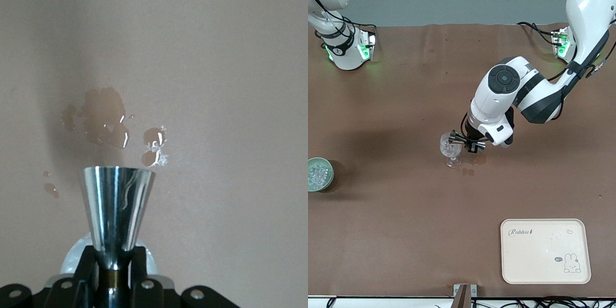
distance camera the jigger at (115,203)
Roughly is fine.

0.14 meters

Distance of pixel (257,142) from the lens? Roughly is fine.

0.35 meters

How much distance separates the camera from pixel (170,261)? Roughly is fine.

0.39 meters

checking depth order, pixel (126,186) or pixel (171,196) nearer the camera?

pixel (126,186)

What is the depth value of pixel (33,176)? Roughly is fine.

0.33 meters

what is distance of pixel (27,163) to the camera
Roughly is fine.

0.33 meters

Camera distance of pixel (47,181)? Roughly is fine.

0.34 meters

